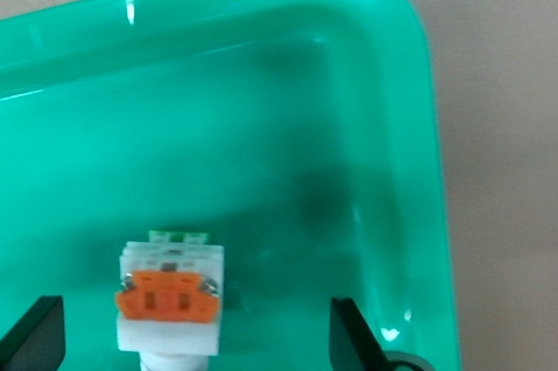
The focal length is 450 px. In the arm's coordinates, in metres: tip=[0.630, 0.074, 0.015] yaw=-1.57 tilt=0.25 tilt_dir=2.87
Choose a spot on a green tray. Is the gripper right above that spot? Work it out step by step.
Green tray: at (340, 87)
Going straight down, the gripper lands at: (198, 308)
Gap right in the picture ~ 0.050 m
Gap up in the picture ~ 0.077 m
Picture right, in the arm's axes = (cos(yaw), sin(yaw)) = (cos(-1.57), sin(-1.57)) = (0.001, -1.000)
Picture up, in the arm's axes = (-sin(yaw), cos(yaw)) = (1.000, 0.001)
Move = gap right * picture right + gap up * picture up = 0.050 * (0.001, -1.000) + 0.077 * (1.000, 0.001) = (0.077, -0.050) m
Target = tip + move = (0.630, 0.074) + (0.077, -0.050) = (0.707, 0.024) m
Length of the move = sqrt(0.077**2 + (-0.050)**2) = 0.092 m
Lined up (within 0.02 m)? 0.092 >= 0.02, so no
